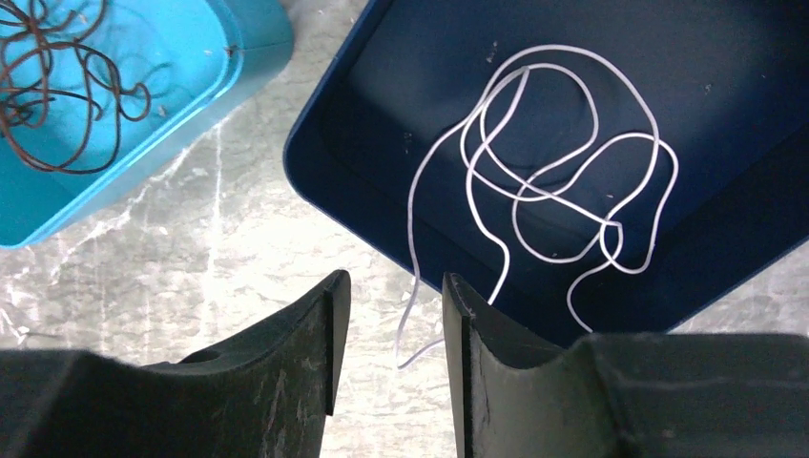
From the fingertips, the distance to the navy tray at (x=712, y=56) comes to 17.2cm.
